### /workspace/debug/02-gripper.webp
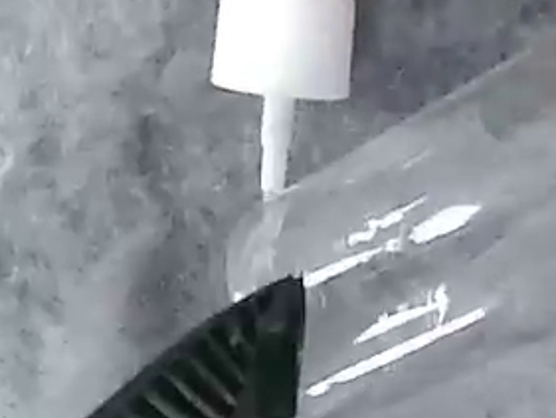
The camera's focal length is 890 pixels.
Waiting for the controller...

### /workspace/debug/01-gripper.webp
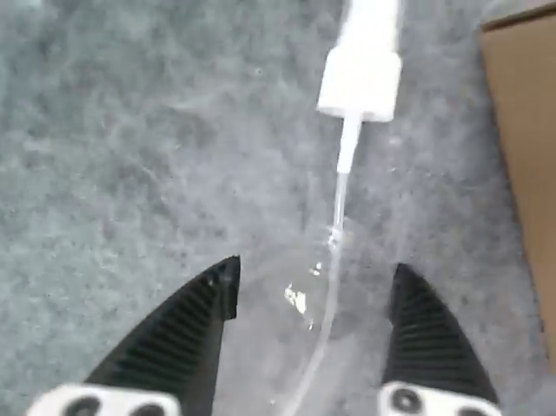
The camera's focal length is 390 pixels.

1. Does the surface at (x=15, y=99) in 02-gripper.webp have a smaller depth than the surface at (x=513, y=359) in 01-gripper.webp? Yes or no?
no
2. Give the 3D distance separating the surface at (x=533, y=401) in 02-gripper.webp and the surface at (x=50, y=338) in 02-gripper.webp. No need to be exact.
105 mm
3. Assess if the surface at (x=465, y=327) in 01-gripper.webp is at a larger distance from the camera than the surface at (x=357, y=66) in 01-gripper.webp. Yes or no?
yes
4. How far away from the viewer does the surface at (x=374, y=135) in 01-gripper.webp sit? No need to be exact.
136 mm
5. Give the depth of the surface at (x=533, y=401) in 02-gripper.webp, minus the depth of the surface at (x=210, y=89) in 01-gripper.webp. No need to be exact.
34 mm
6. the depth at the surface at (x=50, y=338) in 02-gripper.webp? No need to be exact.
205 mm
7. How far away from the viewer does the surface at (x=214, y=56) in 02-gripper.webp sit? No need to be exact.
176 mm
